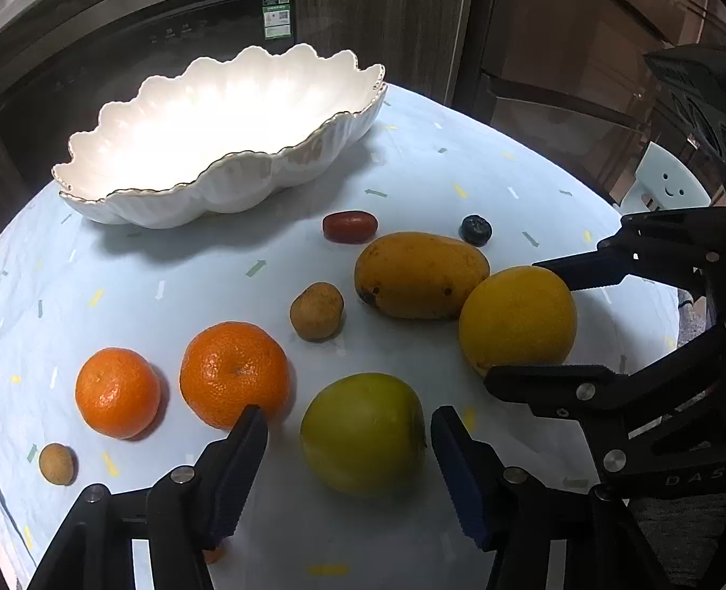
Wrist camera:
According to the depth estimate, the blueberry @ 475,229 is 202 millimeters from the camera.
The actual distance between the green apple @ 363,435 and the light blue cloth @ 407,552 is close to 64 millimeters.
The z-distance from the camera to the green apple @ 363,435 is 97 millimeters.
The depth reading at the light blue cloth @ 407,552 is 104 millimeters.
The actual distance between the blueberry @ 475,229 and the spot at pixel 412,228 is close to 41 millimeters.
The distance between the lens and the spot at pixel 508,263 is 199 millimeters.
